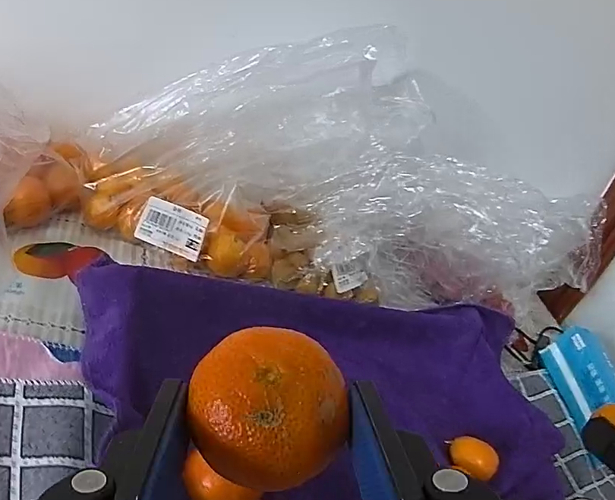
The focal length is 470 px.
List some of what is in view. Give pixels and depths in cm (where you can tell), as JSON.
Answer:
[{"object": "kumquat", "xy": [474, 455], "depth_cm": 30.7}, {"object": "small tangerine", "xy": [217, 485]}, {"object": "purple towel", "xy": [352, 345], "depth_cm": 37.4}]

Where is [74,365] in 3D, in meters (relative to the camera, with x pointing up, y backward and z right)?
(-0.070, -0.253, -0.141)

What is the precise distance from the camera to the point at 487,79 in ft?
1.55

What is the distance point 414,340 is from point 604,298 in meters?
0.47

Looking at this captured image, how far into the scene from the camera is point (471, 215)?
1.264ft

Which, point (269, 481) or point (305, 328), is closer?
point (269, 481)

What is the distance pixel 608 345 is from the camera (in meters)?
0.63

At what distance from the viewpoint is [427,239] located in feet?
1.32

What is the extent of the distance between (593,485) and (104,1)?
636 millimetres

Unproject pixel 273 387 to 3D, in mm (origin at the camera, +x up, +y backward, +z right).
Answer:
(-30, -100, -7)

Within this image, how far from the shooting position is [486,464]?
0.30m

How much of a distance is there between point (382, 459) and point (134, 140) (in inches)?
12.85

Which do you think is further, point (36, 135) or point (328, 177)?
point (328, 177)

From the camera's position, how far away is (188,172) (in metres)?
0.36

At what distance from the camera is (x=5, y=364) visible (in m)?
0.23

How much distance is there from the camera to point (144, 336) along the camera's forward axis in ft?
0.88

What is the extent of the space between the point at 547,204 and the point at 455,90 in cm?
19.6

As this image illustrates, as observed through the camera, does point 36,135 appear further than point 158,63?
No
